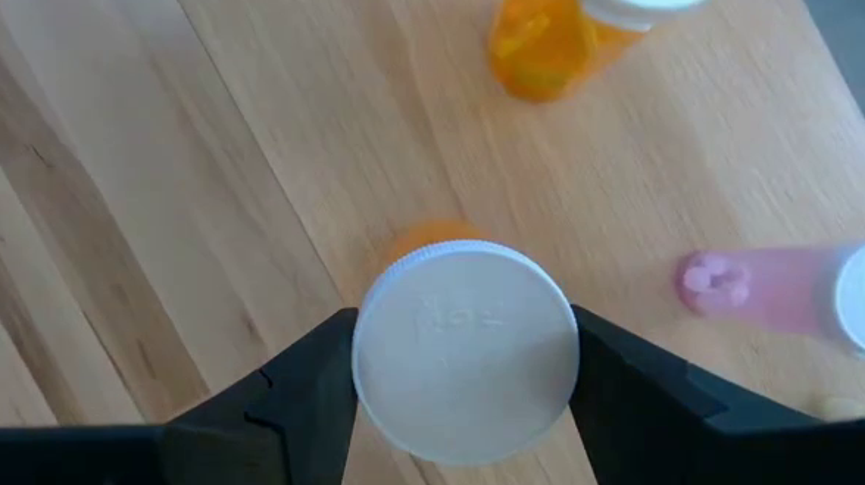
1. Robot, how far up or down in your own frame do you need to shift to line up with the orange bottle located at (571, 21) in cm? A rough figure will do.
Up by 7 cm.
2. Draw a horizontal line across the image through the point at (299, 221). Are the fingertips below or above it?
Below.
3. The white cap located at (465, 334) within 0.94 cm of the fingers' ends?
No.
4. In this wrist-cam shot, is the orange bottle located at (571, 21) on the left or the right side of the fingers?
Right.
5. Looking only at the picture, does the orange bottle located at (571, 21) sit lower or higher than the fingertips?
Higher.
